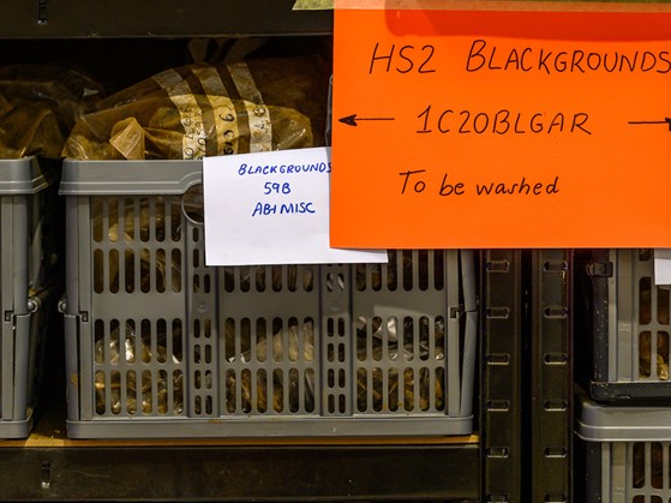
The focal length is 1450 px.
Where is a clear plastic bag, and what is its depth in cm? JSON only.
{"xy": [209, 111], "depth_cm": 126.3}
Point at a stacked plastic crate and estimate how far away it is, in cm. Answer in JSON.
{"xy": [244, 312], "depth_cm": 123.7}
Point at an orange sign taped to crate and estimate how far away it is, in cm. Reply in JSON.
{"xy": [508, 124], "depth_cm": 123.1}
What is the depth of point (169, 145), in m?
1.251
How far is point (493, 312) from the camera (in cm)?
124.6
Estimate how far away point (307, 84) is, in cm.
131.9
